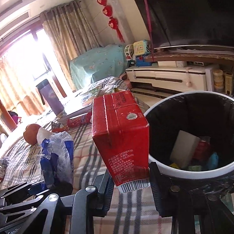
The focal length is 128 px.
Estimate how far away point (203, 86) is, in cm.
90.5
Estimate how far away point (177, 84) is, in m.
1.121
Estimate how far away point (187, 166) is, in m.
0.273
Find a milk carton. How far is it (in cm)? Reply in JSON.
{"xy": [120, 139], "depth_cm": 6.8}
